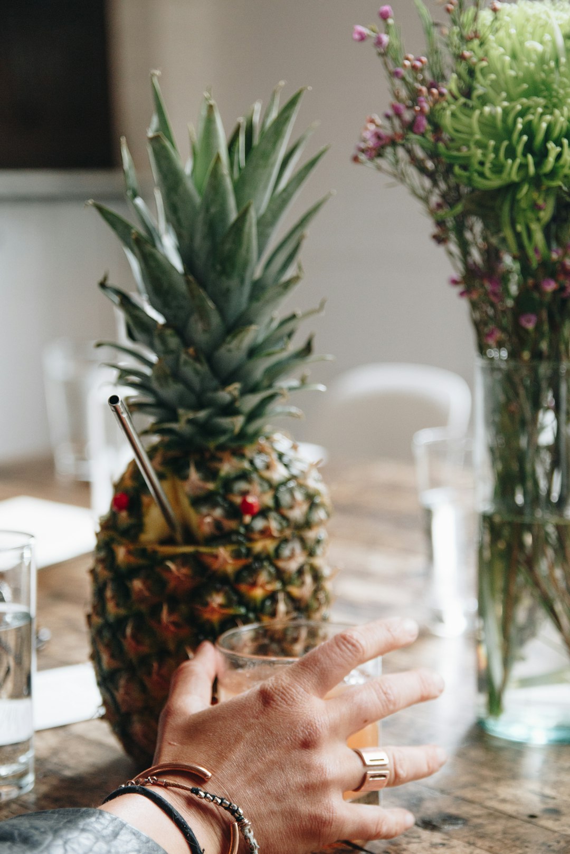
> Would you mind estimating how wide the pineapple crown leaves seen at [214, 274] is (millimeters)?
~114 mm
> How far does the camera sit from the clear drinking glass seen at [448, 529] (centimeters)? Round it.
~95 cm
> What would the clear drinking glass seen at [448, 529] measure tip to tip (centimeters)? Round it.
~14 cm
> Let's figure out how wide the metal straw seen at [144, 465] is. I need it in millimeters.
~6 mm
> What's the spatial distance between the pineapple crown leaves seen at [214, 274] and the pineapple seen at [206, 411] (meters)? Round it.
~0.07 m
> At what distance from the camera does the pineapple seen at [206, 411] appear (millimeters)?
~716 mm
